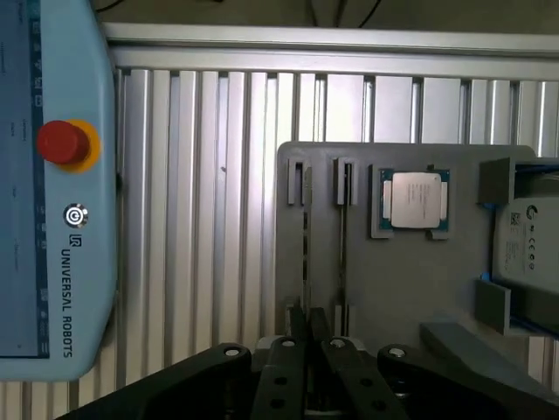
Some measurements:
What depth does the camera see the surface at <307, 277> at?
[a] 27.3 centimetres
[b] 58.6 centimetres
[a]
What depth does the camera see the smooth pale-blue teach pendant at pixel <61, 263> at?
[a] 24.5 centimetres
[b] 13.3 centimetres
[a]
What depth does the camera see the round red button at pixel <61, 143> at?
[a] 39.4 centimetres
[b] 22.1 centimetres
[b]
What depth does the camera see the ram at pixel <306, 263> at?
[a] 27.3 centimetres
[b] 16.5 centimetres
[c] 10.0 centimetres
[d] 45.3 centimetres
[a]
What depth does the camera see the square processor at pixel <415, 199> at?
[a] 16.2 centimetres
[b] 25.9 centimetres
[b]
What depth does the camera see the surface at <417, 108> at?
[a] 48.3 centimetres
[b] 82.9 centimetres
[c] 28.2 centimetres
[c]
